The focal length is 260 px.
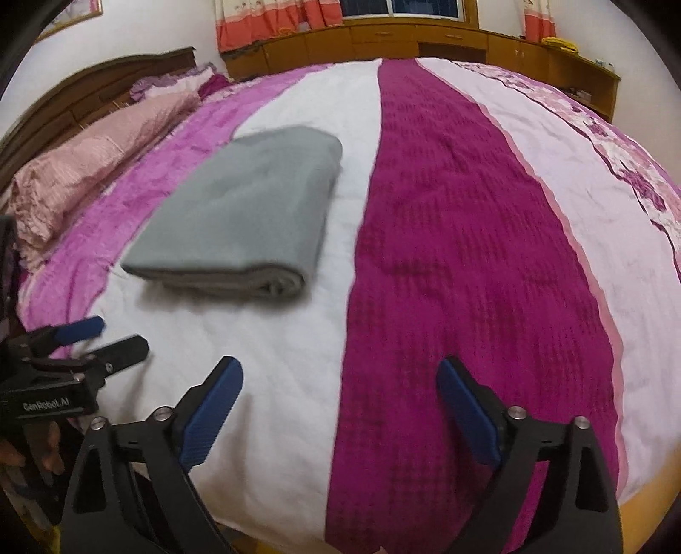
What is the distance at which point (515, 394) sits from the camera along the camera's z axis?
0.340 ft

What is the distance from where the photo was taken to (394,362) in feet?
0.418

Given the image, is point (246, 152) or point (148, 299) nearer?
point (148, 299)

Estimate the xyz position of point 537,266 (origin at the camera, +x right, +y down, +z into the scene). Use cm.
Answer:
(13.4, -1.3, 14.0)

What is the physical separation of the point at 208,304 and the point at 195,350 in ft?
0.123

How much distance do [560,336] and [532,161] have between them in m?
0.222

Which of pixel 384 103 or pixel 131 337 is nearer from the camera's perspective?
pixel 131 337

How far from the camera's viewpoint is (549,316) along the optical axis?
4.73 inches

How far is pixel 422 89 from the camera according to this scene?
0.422 metres

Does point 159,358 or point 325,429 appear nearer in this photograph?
point 325,429

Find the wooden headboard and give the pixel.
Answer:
(85,85)

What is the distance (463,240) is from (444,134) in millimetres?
193

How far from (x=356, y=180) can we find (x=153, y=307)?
0.688ft

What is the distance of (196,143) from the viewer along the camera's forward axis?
17.86 inches

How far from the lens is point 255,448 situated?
0.351 ft

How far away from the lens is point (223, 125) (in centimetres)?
50.1

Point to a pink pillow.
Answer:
(85, 171)

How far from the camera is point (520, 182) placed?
7.64 inches

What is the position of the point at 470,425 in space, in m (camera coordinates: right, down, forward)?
(0.046, 0.049, 0.075)
